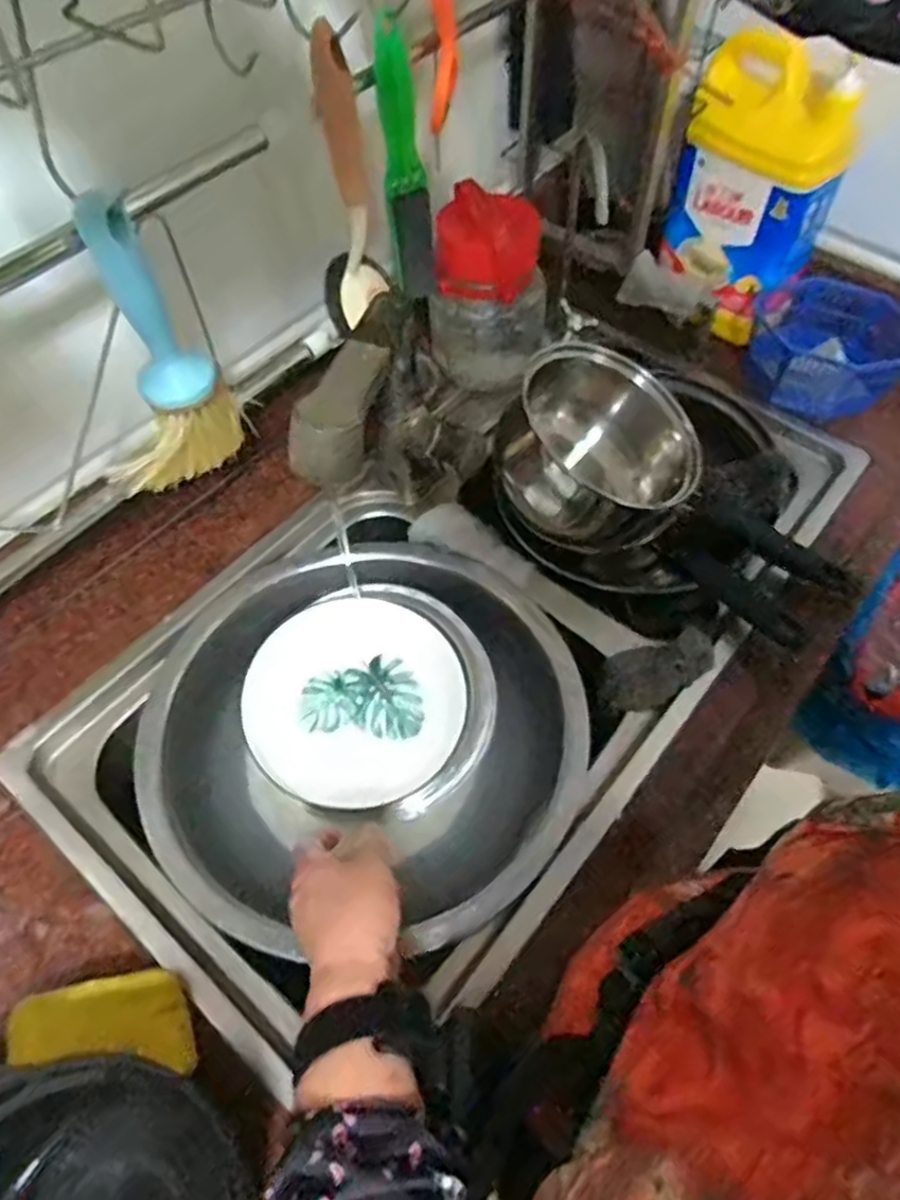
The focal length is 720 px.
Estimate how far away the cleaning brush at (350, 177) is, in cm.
55.9
